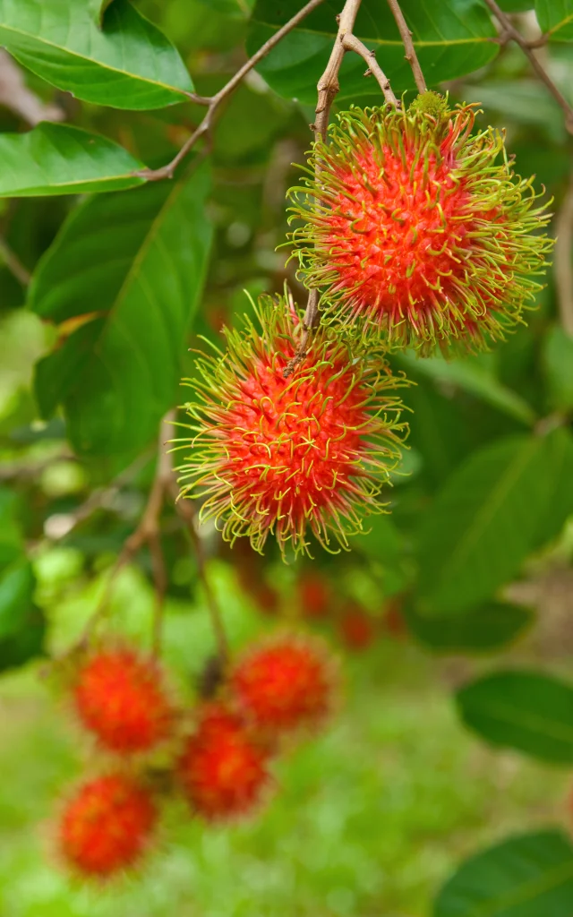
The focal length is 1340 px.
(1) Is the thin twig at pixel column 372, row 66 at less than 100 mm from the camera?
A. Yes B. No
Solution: B.
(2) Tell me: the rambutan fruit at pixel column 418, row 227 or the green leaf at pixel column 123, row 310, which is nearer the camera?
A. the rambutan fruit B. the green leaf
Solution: A.
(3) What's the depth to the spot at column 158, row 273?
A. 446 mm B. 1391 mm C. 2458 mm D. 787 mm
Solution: A.
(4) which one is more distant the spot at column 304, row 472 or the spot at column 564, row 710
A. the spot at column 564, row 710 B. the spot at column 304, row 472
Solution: A.
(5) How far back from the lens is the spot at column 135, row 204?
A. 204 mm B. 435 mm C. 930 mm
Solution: B.
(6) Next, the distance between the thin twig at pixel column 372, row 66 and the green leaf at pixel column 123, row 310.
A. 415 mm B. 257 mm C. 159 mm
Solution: C.
